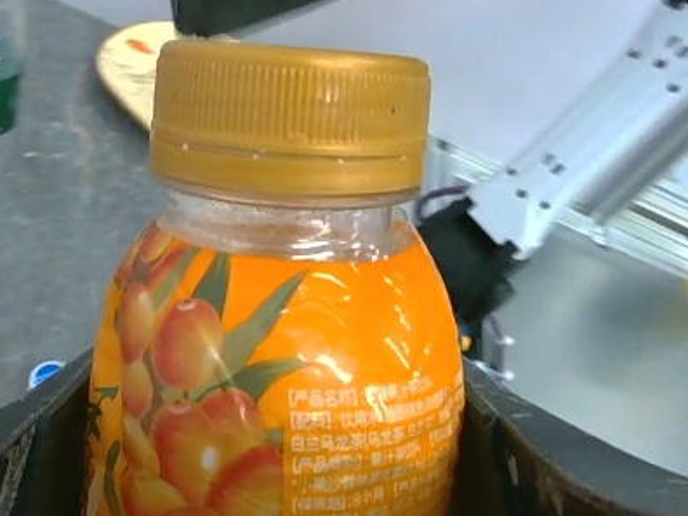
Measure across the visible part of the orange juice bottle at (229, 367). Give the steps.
Actual span ≈ 5.3 cm
Edge pixels: (94, 360), (461, 381)
Span in pixels = √((461 − 94)² + (381 − 360)²) = 368 px
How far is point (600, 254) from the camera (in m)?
0.819
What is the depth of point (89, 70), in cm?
68.9
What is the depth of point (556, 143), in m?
0.477
